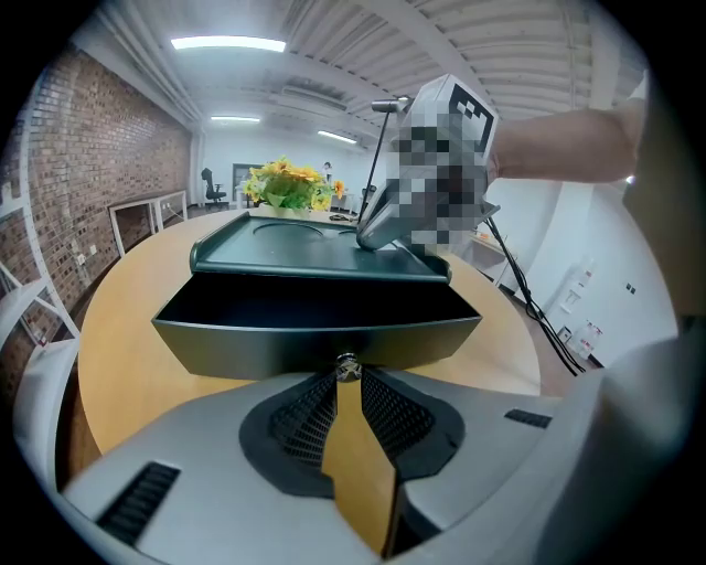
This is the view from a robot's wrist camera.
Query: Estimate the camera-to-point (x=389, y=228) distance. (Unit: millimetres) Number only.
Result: 152
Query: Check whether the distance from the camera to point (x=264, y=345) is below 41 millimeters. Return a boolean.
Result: false
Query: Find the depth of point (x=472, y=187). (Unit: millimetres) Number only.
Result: 125
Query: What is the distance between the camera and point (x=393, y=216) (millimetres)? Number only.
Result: 142
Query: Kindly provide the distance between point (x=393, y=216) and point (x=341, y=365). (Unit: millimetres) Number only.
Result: 128
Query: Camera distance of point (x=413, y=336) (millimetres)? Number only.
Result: 116
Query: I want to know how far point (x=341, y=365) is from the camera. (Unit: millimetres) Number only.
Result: 103
